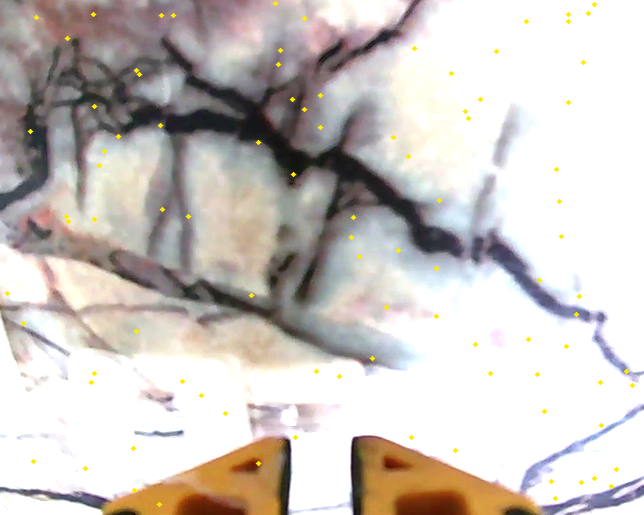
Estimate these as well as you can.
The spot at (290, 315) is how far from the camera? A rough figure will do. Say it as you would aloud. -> Eleven centimetres.
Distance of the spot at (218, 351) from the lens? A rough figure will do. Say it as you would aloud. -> Eleven centimetres.
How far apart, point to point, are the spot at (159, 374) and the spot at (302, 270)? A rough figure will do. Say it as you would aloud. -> Four centimetres.
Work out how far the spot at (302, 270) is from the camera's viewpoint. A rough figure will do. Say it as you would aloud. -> Eleven centimetres.
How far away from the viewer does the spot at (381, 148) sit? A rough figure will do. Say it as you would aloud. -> Ten centimetres.
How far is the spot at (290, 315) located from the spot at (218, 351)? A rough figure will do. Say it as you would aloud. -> Two centimetres.
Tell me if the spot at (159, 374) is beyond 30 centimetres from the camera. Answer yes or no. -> No.
